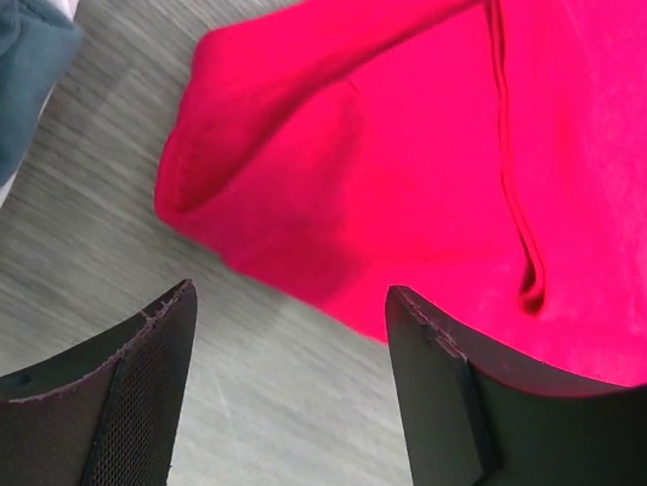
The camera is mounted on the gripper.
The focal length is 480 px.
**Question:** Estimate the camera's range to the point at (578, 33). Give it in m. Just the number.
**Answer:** 0.208

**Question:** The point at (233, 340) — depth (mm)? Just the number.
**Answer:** 173

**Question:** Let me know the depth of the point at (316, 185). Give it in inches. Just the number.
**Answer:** 6.7

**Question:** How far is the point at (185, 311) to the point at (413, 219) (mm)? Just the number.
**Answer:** 98

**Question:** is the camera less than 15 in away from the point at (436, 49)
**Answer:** Yep

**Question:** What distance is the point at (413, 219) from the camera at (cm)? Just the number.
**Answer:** 19.0

